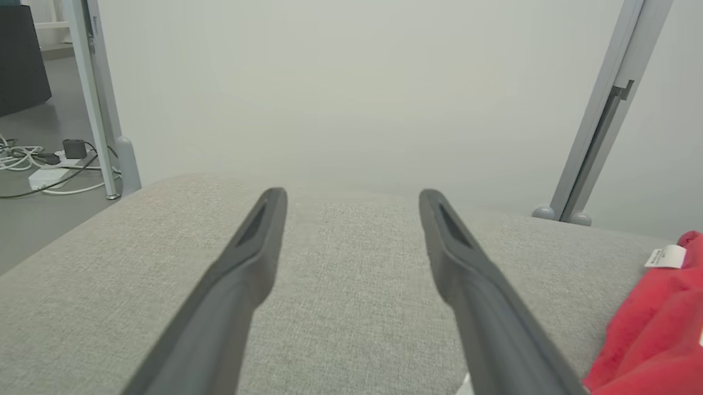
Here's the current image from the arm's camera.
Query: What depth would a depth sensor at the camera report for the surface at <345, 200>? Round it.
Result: About 0.42 metres.
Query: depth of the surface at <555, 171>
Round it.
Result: About 0.64 metres.
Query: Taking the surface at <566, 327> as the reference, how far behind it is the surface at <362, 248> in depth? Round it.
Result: About 0.07 metres.
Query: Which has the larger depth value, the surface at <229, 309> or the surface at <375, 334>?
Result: The surface at <375, 334>.
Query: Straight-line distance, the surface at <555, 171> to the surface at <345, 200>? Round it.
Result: About 0.46 metres.
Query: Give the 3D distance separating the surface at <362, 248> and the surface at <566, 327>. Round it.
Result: About 0.17 metres.
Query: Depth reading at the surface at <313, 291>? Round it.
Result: About 0.28 metres.
